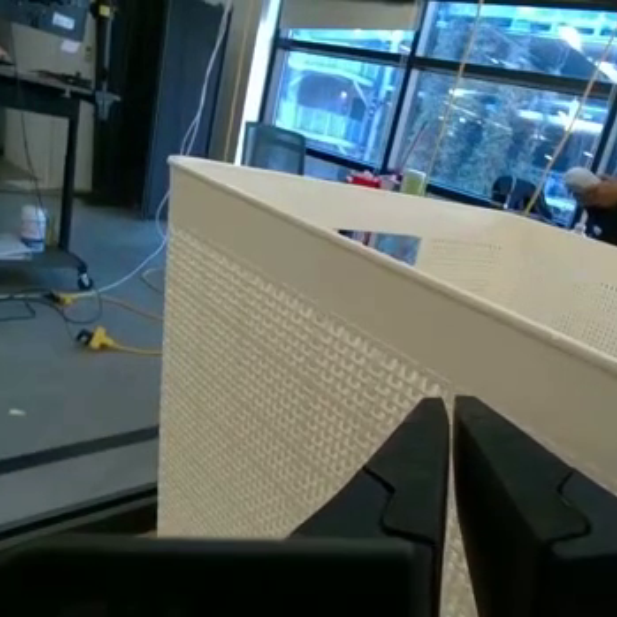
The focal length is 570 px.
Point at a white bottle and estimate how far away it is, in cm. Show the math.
Location: (34, 218)
Edge pixels: (32, 250), (35, 205)
Apparent size = sqrt((35 - 32)**2 + (250 - 205)**2) = 45 px
Real size ~ 22.6 cm
Depth = focal length * real size / apparent size = 570 * 22.6 / 45 = 286.3 cm
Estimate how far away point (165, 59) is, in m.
3.958
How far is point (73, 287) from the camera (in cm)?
291.5
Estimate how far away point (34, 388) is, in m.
1.995
